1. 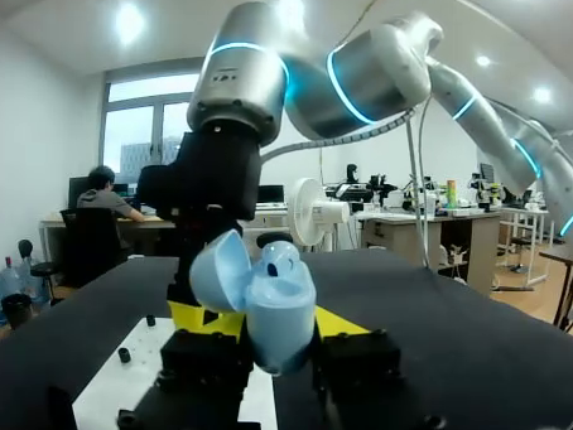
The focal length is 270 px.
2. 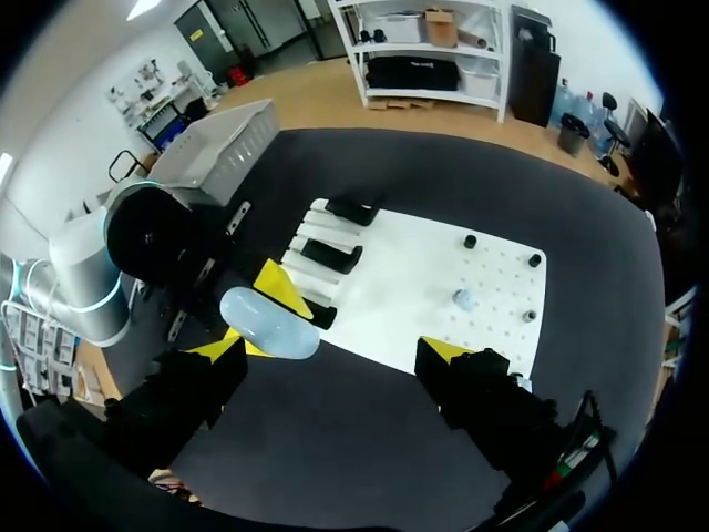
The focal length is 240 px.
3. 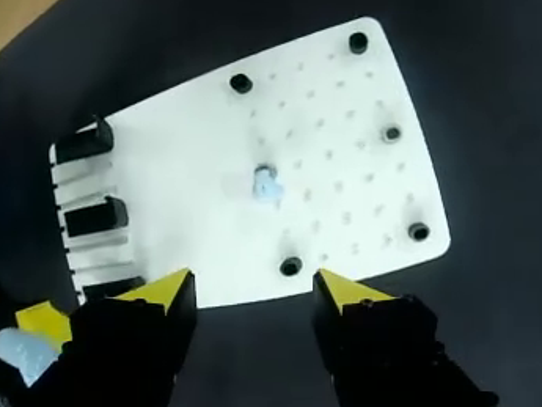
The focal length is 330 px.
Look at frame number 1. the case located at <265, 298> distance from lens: 0.09m
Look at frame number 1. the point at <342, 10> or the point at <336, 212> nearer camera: the point at <336, 212>
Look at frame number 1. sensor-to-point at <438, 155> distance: 2.95m
